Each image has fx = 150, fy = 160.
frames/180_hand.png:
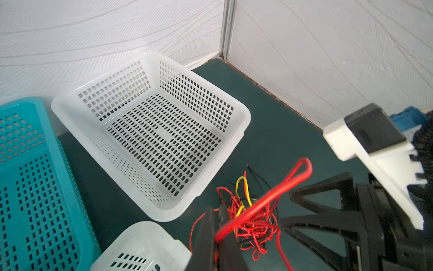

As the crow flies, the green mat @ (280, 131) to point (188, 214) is 0.320 meters.
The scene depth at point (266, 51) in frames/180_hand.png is 0.521 meters.
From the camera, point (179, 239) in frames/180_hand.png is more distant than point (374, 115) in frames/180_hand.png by 0.166 meters.
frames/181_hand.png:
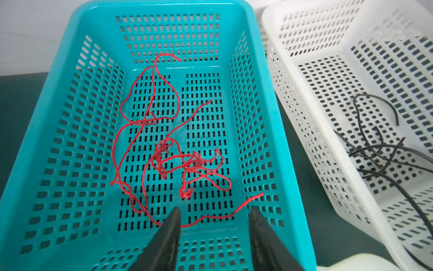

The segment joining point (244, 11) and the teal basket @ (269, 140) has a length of 0.192 meters.
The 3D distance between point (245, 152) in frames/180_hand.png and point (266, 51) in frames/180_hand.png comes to 0.343 meters.
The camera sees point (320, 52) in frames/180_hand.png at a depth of 0.408 meters.
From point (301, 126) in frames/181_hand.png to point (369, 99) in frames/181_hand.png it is 0.192 meters.
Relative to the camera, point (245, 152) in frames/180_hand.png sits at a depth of 0.396 meters.
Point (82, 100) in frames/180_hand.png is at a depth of 0.345 meters.
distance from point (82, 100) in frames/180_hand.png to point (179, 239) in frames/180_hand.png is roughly 0.352 meters
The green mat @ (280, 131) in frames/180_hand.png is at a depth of 0.439 meters.
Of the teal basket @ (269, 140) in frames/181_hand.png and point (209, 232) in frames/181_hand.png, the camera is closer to the teal basket @ (269, 140) in frames/181_hand.png.
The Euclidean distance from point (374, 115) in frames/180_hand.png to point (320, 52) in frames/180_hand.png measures 0.377 meters.
